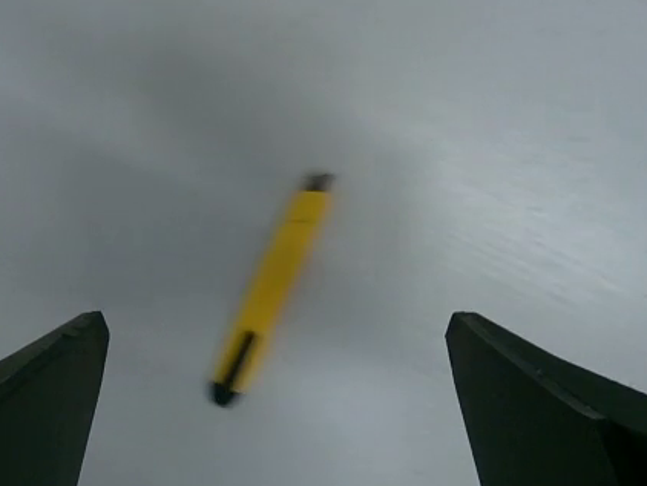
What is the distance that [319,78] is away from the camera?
23.5 centimetres

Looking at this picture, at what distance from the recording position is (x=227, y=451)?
0.26m

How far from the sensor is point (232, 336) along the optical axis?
0.25 metres

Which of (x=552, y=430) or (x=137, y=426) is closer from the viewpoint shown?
(x=552, y=430)

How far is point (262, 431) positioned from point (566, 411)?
19.0 cm

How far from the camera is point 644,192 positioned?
0.24 m

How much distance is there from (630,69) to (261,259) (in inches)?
6.32

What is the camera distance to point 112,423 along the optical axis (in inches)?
10.30

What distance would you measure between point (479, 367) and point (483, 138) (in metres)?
0.13

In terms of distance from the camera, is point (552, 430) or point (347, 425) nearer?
point (552, 430)

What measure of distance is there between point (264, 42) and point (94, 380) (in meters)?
0.15

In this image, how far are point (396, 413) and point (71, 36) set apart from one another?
0.20 m

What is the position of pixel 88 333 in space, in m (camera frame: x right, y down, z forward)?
(-0.053, 0.020, 0.133)

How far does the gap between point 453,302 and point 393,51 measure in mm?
103

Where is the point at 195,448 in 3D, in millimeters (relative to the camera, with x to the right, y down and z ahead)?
(-56, 90, 263)

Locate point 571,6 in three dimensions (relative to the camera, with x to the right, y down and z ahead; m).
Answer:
(0.093, -0.089, 0.231)

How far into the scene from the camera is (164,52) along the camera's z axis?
0.23 m

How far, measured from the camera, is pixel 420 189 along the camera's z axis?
243mm

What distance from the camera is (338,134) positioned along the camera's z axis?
0.785 feet

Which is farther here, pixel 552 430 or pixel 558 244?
pixel 558 244

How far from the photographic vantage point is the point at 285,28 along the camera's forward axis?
0.762 feet
